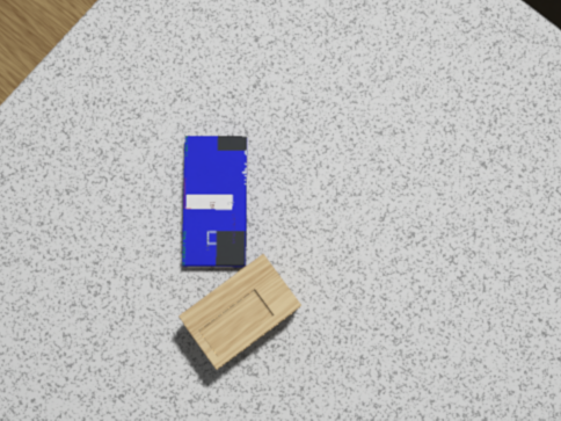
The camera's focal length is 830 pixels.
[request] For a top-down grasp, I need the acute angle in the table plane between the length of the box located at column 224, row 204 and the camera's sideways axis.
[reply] 90 deg
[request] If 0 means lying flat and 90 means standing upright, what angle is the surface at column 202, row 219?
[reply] 0 deg
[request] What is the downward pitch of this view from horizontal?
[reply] 81 deg
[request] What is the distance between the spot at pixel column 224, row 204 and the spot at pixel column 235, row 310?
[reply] 10 cm
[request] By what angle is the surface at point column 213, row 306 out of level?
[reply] 0 deg
